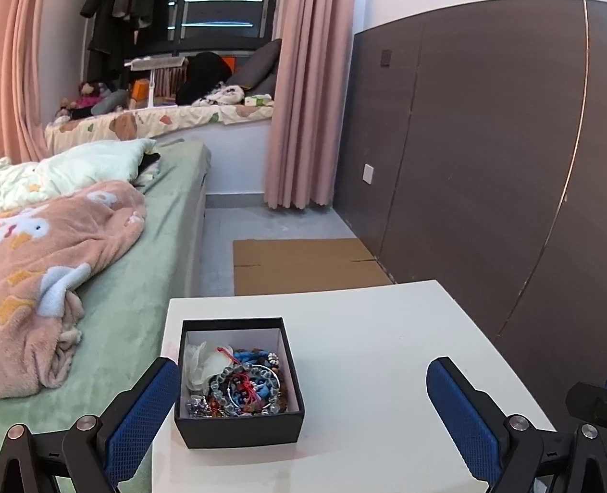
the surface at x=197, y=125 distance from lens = 152.5 cm.
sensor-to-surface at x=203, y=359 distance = 26.2 cm.
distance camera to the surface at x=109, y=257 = 43.4 cm.
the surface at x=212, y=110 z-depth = 151.7 cm.
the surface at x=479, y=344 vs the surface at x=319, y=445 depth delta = 12.5 cm.
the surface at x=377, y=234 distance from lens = 139.6 cm.
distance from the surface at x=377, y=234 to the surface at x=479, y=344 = 106.7 cm.
